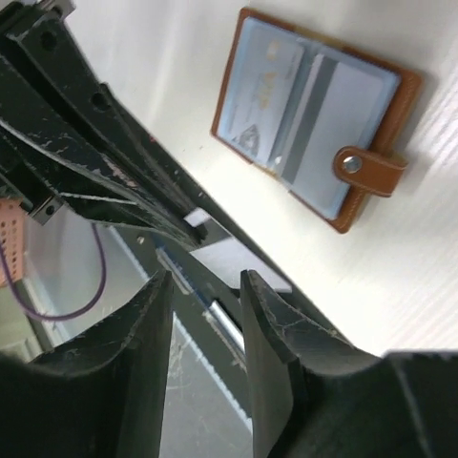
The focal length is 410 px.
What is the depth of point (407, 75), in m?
0.219
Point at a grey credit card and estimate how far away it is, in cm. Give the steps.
Location: (269, 52)
Edges: (238, 150), (277, 27)
Span in the image = √((277 − 238)² + (150 − 27)²) = 129 px
Actual span ≈ 9.2 cm
Depth = focal length × actual span ÷ span in the image = 410 × 9.2 ÷ 129 = 29.2 cm
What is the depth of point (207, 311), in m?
0.419
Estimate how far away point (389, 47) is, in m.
0.234
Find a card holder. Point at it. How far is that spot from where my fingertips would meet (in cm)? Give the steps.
Where the fingertips would meet: pixel (205, 277), depth ≈ 15.0 cm
Card holder: pixel (317, 100), depth ≈ 26.3 cm
Forward = object depth − fingertip depth = 26.3 − 15.0 = 11.3 cm
Right of the fingertips ≈ 7.0 cm
Down from the fingertips ≈ -10.0 cm
Distance = √(forward² + right² + down²) = √(11.3² + 7.0² + (-10.0)²) = 16.6 cm
